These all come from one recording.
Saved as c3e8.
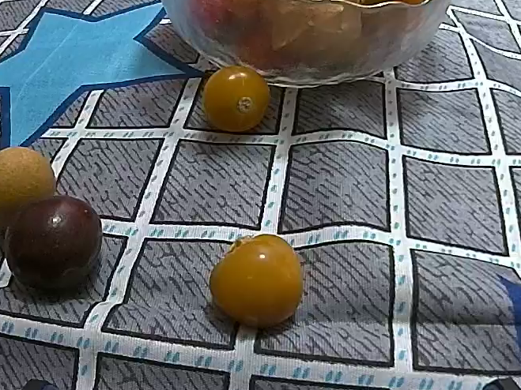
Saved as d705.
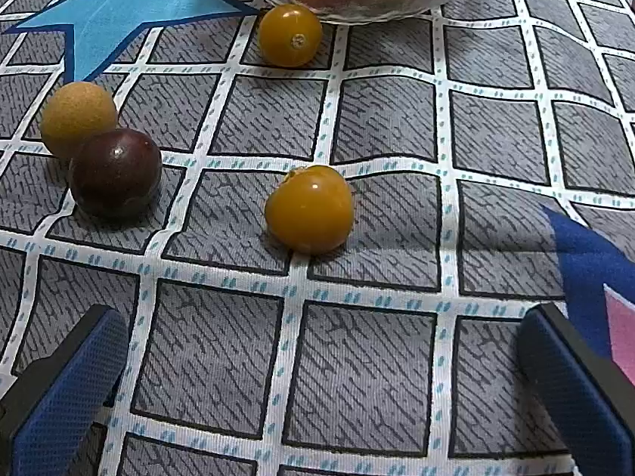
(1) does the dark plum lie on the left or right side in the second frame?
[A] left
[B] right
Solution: A
